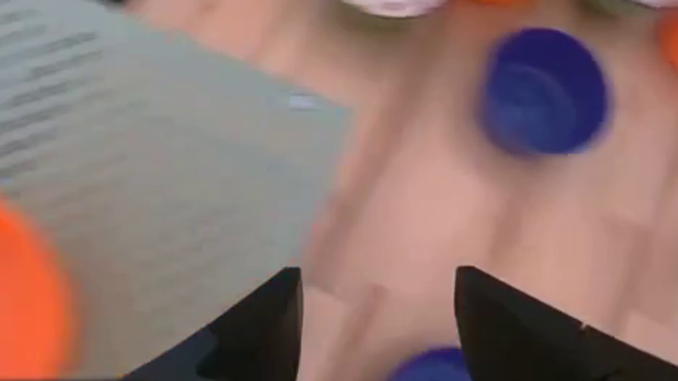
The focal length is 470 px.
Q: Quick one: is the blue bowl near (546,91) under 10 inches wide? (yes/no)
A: yes
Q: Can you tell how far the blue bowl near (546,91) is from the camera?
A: around 0.442 metres
